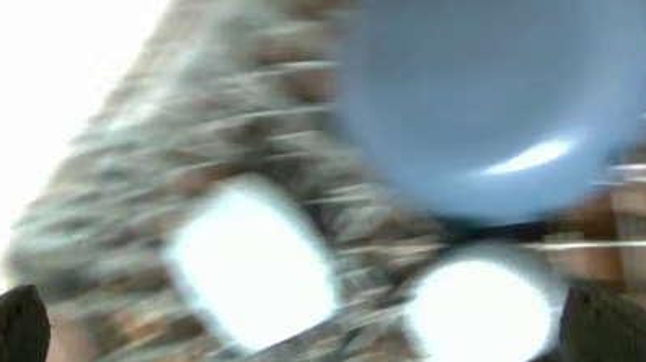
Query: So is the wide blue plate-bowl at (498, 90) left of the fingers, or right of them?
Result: Right!
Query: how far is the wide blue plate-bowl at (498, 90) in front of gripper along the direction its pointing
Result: Close to 20.5 cm.
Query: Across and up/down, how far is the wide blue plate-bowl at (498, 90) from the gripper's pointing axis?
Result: Move the gripper 11.3 cm right and 2.8 cm down.
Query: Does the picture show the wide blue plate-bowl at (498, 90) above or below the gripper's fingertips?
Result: The wide blue plate-bowl at (498, 90) appears above the gripper's fingertips in the picture.
